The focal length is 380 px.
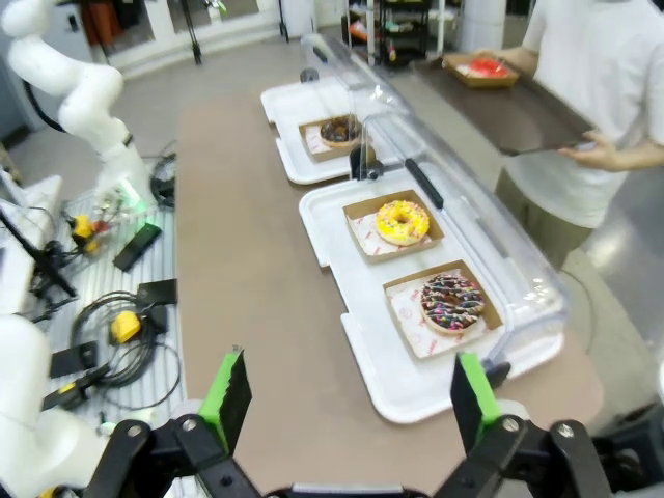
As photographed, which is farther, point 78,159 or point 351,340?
point 78,159

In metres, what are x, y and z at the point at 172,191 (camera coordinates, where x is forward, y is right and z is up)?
(1.005, -0.459, 0.191)

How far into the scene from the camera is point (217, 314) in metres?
0.59

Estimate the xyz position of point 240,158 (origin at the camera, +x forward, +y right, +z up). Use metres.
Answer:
(0.854, -0.219, 0.236)

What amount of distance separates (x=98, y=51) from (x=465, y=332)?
4.44 m

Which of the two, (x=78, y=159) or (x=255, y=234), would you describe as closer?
(x=255, y=234)

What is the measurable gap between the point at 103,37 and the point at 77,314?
3674 mm

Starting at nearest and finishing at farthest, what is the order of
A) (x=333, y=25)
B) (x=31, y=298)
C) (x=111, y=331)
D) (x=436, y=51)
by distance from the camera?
1. (x=111, y=331)
2. (x=31, y=298)
3. (x=436, y=51)
4. (x=333, y=25)

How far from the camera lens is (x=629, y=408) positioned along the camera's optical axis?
1181 mm

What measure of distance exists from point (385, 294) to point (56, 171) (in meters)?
3.25

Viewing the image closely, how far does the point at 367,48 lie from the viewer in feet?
10.28

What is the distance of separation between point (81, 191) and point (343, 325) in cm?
263.1

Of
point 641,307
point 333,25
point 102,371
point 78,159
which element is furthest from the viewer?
point 333,25

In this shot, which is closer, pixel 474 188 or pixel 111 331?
pixel 474 188

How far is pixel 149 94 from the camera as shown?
3.09m

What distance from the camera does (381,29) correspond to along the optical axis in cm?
281.9

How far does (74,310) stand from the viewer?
790 mm

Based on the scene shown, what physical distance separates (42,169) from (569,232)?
3.78m

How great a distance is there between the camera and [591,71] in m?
0.55

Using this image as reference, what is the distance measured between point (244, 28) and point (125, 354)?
4049 mm

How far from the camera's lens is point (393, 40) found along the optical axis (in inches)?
113.52

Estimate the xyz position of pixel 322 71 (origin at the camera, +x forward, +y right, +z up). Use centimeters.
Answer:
(107.5, -3.3, 58.2)

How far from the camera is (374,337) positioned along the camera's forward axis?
537 mm
